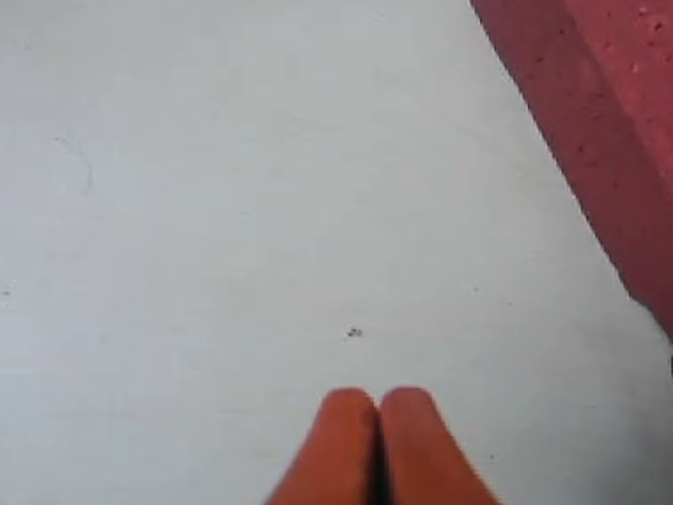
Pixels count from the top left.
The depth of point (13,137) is 238 millimetres.
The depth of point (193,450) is 231 millimetres.
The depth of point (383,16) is 252 millimetres.
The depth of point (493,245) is 246 millimetres.
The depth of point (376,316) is 240 millimetres.
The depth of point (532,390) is 241 millimetres.
